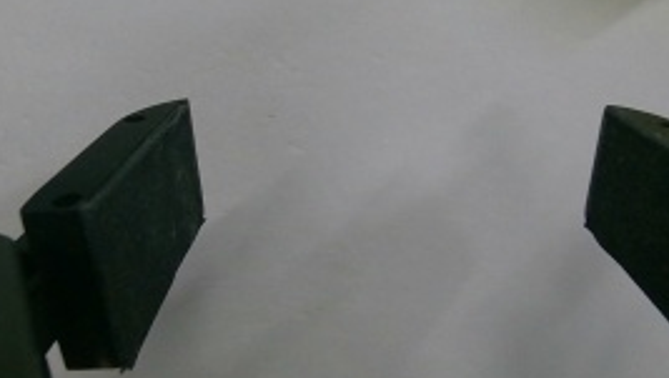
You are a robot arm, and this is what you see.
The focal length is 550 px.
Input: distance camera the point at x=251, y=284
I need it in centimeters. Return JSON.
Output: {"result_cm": 11.6}
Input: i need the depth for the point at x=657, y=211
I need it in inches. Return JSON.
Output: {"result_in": 3.3}
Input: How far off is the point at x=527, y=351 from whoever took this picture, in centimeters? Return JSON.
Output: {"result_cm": 11.4}
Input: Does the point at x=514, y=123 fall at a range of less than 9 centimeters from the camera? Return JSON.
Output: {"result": false}
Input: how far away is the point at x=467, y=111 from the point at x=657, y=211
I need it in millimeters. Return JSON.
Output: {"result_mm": 61}
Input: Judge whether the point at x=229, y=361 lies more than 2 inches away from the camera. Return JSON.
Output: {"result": true}
